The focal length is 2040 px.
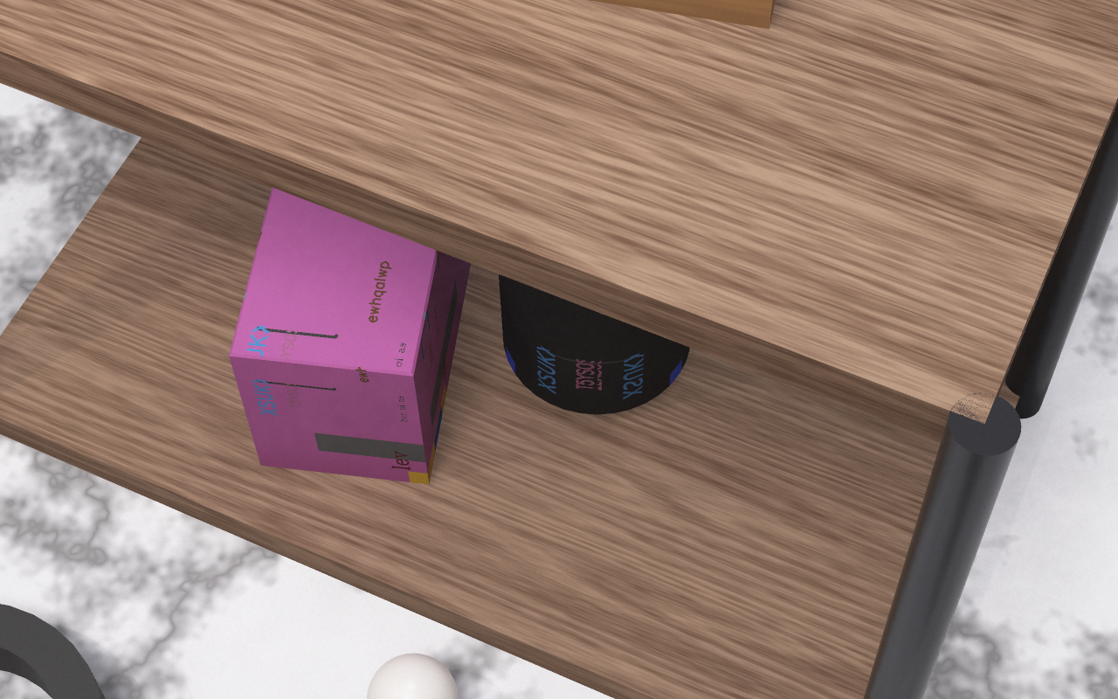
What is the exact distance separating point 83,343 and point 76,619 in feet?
0.34

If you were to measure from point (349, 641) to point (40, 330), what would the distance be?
16.9 centimetres

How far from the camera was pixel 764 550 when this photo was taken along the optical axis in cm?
70.4

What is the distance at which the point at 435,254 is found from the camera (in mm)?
679

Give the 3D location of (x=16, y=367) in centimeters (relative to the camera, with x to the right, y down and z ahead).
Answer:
(-19.9, 0.7, 74.7)

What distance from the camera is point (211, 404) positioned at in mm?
738

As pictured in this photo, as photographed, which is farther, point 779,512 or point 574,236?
point 779,512

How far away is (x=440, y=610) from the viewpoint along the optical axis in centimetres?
69.7

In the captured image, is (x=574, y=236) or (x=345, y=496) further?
(x=345, y=496)

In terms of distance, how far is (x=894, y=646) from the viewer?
0.55 m

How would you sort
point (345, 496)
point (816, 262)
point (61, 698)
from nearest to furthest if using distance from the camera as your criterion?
point (816, 262) → point (61, 698) → point (345, 496)

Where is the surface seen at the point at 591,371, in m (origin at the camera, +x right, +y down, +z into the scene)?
(0.011, 0.008, 0.701)

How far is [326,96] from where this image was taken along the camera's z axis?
0.51 metres

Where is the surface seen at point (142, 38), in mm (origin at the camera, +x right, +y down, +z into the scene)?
(-106, -79, 517)

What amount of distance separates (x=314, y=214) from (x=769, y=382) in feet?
0.58

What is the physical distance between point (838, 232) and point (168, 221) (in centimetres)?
36.8

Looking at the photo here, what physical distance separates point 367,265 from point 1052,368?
24.4 centimetres

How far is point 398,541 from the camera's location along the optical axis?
70.8cm

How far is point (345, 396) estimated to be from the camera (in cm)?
67.2

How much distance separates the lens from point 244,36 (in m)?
0.52

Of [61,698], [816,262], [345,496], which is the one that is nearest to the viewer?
[816,262]

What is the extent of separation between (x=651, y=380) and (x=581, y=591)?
7.9 centimetres

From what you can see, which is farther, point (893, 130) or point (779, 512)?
point (779, 512)
